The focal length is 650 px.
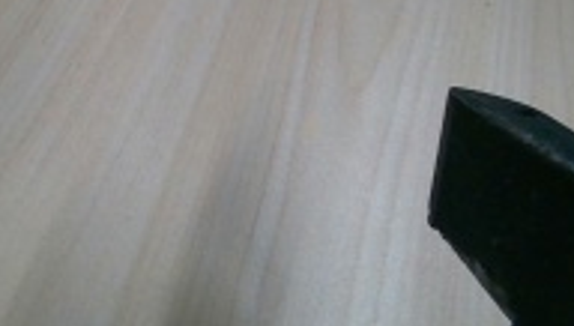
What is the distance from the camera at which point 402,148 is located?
17.1 cm

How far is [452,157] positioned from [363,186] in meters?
0.064

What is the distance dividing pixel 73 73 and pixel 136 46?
1.8cm

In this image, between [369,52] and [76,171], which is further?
[369,52]

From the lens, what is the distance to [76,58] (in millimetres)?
148

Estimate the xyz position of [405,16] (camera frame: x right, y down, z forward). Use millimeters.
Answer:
(33, -42, 192)

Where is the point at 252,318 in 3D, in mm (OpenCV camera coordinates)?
(-8, 32, 138)

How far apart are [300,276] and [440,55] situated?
8.0 cm

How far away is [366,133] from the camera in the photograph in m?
0.169

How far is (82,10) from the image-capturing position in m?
0.155

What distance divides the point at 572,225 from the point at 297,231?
0.251 feet

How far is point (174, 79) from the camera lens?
15.6 cm

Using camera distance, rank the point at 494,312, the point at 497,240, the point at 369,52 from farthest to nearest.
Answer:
the point at 369,52
the point at 494,312
the point at 497,240

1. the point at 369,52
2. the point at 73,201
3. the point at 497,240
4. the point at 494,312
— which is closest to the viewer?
the point at 497,240

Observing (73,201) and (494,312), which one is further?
(494,312)

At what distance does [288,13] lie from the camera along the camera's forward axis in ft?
0.582

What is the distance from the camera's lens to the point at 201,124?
0.503 ft

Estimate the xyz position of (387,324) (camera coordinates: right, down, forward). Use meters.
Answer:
(0.020, 0.034, 0.149)

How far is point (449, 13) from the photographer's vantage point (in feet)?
0.650

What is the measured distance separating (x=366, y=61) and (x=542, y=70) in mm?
54

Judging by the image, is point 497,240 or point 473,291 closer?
point 497,240

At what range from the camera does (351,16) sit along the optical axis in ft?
0.607

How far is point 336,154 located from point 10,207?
0.077 metres
